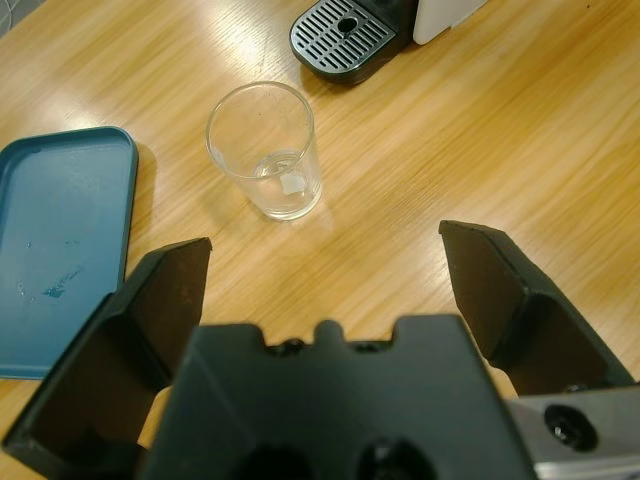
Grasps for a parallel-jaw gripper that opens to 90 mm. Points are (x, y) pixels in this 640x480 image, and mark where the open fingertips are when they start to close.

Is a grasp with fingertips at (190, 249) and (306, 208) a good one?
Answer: No

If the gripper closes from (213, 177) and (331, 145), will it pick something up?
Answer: Yes

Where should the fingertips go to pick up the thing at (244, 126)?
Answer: [[214, 178], [324, 123]]

